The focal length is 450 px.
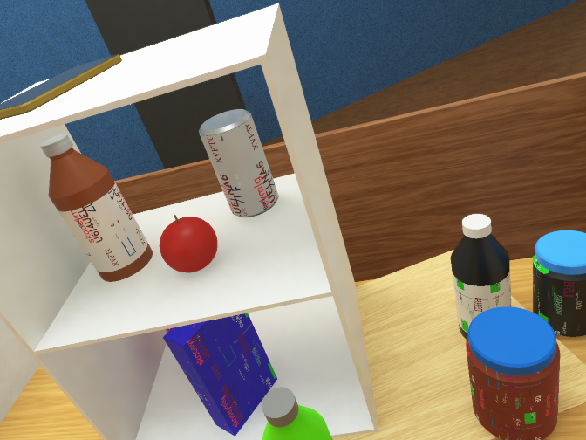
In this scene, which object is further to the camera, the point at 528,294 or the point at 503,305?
the point at 528,294

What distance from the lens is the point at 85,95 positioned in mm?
380

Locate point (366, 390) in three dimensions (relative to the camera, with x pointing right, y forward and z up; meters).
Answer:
(0.079, 0.489, -0.183)

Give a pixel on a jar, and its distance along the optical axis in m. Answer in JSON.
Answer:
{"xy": [568, 282], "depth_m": 0.515}

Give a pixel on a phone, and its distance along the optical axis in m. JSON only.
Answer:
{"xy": [48, 90], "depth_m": 0.415}

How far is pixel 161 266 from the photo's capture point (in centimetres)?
53.3

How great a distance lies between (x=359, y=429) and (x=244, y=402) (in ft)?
0.479

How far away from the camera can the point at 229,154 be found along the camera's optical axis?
20.56 inches

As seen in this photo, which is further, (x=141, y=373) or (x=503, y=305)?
(x=141, y=373)

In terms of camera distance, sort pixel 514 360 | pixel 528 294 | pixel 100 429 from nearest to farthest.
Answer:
pixel 514 360 < pixel 100 429 < pixel 528 294

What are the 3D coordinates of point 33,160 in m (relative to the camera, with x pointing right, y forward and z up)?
(-0.310, 0.529, 0.071)

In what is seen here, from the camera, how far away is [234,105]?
195.0 centimetres

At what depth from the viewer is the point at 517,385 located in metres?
0.424

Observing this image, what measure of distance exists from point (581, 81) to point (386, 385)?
2.341 feet

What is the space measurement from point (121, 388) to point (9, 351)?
0.287 meters

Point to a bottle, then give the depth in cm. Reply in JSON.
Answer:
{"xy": [95, 211], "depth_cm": 48.8}

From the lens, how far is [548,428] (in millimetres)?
464

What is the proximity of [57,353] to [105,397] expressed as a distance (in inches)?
4.01

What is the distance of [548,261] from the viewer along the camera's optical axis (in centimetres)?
52.1

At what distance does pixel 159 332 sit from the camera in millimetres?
731
